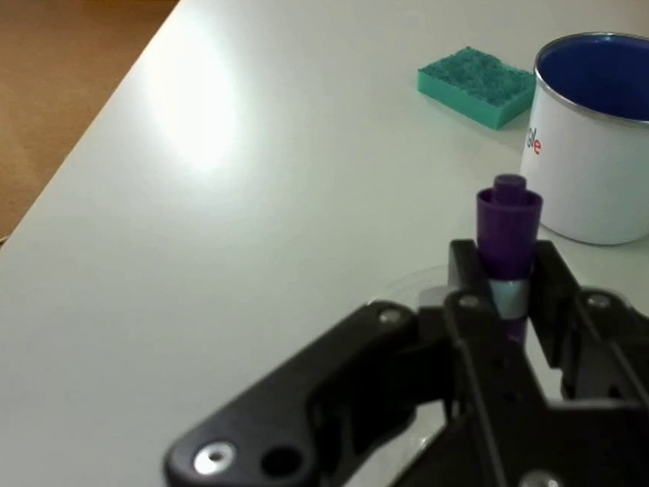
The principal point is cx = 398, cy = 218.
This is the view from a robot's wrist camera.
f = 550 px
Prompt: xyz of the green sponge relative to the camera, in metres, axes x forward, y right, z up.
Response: 0.433, 0.066, 0.101

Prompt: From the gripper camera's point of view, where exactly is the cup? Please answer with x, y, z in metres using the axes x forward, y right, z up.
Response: 0.355, 0.149, 0.078

